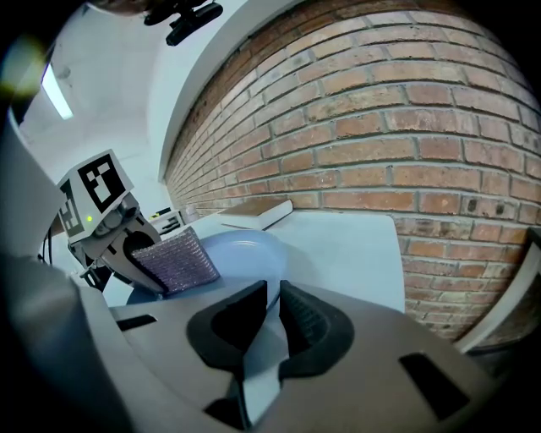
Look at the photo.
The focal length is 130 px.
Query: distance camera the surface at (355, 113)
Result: It's about 215 millimeters away.
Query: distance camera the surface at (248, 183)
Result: It's about 526 millimeters away.
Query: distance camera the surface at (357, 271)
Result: It's about 142 millimeters away.
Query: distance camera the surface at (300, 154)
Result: It's about 342 millimeters away.
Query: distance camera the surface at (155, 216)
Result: It's about 1583 millimeters away.
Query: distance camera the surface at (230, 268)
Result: It's about 191 millimeters away.
